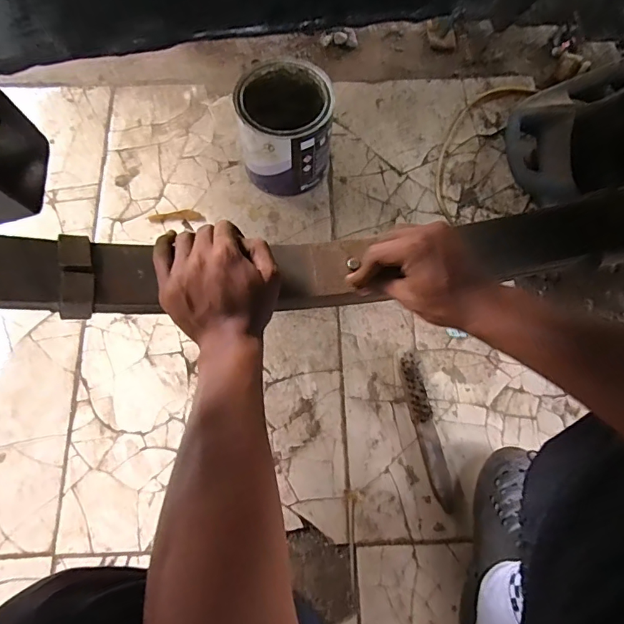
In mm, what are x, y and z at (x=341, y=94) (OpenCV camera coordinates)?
(53, -394, 828)

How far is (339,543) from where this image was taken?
616 mm

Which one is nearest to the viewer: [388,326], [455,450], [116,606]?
[116,606]

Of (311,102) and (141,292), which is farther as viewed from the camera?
(311,102)

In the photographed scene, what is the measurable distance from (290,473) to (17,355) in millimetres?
438

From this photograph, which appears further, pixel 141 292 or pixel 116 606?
pixel 141 292

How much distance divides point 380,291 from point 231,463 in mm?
230

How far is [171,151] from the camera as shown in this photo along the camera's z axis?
0.796 metres

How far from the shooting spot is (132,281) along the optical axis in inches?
16.72

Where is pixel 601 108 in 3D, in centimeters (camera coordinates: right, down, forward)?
(41.9, -29.4, 66.2)

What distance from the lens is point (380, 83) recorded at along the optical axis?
2.751ft

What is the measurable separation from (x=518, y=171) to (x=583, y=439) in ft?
1.622

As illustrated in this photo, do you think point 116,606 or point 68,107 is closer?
point 116,606

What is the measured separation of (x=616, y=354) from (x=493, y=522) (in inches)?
13.65

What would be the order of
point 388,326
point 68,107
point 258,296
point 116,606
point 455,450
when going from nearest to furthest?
1. point 116,606
2. point 258,296
3. point 455,450
4. point 388,326
5. point 68,107

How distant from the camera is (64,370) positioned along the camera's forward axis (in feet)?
2.232

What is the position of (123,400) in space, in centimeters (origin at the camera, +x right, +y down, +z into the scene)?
(-27.7, 13.0, 67.3)

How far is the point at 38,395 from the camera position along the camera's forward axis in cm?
66.6

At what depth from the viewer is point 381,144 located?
80.9 cm

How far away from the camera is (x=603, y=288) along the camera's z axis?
2.502 ft

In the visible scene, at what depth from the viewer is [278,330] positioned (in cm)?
71.5

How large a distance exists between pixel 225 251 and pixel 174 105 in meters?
0.542

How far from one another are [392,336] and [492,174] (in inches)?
13.53
